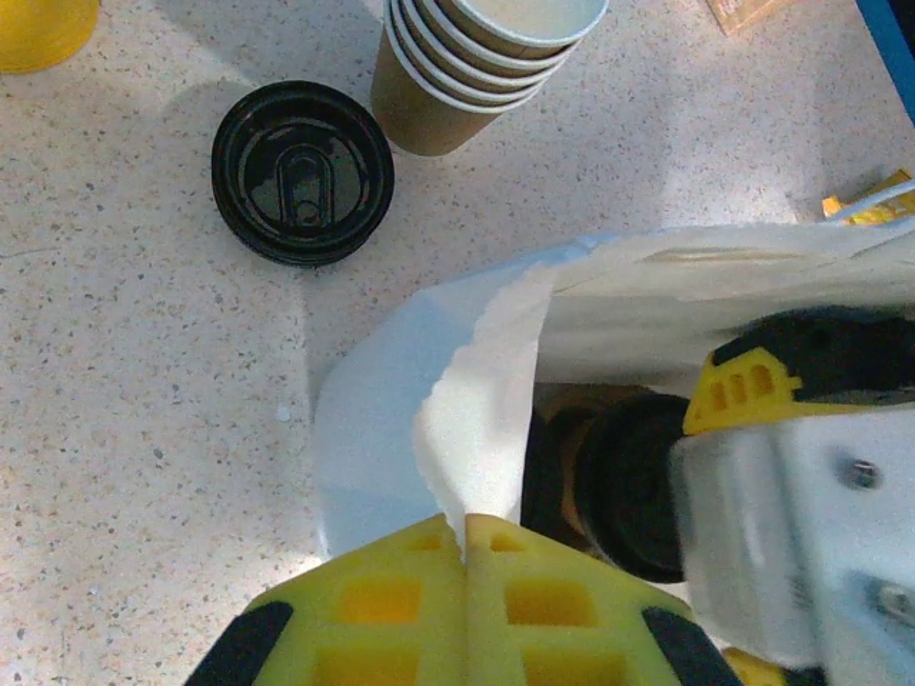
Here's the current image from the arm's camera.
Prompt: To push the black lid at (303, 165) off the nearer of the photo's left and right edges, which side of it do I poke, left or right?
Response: right

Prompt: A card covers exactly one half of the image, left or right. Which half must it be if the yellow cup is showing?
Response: right

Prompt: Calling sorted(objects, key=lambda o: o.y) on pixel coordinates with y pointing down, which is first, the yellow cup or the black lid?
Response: the yellow cup

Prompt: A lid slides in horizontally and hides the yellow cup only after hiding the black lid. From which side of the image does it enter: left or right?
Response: right

